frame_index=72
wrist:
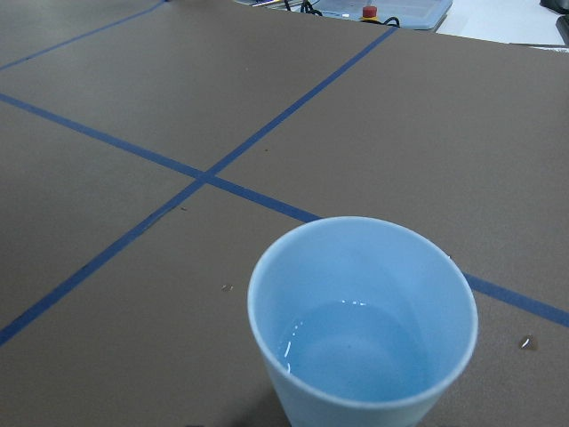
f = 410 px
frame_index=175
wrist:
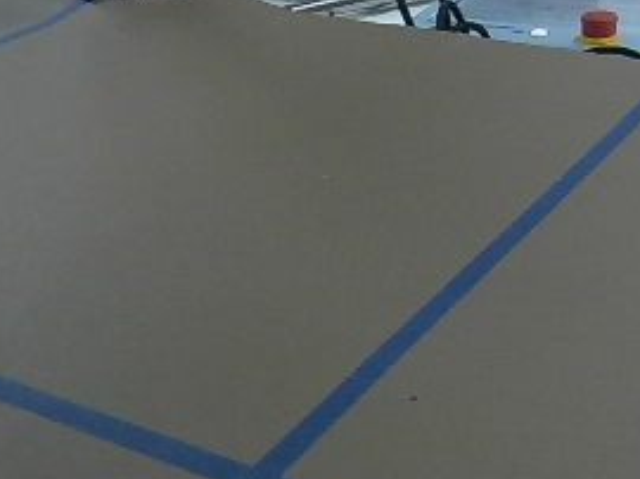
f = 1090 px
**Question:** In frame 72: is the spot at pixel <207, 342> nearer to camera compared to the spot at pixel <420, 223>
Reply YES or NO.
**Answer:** YES.

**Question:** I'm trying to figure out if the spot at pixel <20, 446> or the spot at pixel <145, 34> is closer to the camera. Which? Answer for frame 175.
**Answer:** The spot at pixel <20, 446>.

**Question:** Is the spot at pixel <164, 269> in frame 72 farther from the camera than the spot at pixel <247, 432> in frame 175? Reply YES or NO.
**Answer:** NO.

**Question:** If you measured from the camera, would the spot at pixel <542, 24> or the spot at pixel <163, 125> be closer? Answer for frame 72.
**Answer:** The spot at pixel <163, 125>.

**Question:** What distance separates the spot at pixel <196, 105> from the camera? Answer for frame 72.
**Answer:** 43.0 cm.

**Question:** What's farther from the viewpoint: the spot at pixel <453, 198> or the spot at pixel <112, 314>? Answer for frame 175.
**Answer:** The spot at pixel <453, 198>.

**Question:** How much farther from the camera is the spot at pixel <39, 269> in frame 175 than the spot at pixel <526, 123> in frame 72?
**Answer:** 7.2 cm.

